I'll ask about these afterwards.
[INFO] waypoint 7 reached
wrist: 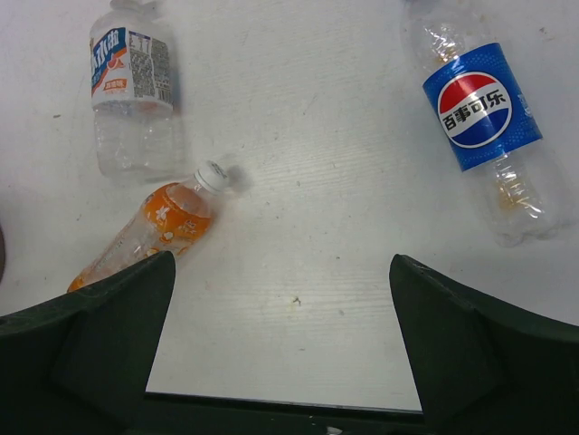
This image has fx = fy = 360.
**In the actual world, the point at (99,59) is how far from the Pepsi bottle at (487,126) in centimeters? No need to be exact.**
about 35 centimetres

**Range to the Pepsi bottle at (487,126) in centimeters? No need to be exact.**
about 26 centimetres

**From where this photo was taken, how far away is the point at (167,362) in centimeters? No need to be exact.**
about 41 centimetres

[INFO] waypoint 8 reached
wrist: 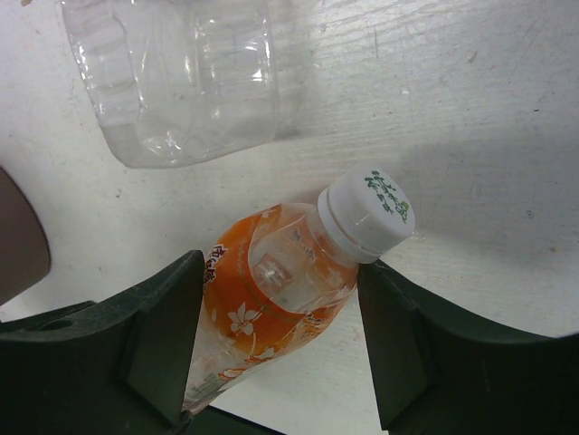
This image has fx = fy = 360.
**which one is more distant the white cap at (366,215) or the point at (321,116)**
the point at (321,116)

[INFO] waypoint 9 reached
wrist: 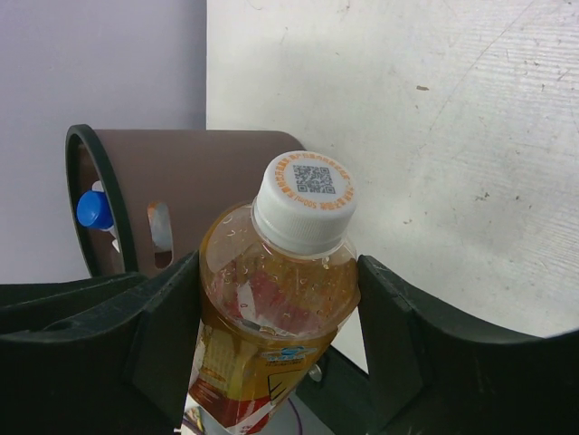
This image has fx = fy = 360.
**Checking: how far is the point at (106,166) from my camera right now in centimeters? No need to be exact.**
about 29 centimetres

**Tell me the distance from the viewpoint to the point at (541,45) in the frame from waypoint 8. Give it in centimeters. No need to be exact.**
about 12 centimetres

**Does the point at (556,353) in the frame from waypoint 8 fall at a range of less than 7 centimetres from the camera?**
yes

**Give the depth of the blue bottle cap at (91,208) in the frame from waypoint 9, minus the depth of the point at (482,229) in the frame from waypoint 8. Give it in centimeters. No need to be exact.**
13 centimetres

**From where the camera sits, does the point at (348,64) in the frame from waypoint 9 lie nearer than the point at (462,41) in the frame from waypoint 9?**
no

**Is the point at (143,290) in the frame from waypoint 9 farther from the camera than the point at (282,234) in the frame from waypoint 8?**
no

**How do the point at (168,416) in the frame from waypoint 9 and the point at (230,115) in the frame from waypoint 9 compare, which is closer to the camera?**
the point at (168,416) in the frame from waypoint 9

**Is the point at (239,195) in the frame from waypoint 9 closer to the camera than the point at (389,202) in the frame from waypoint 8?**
no

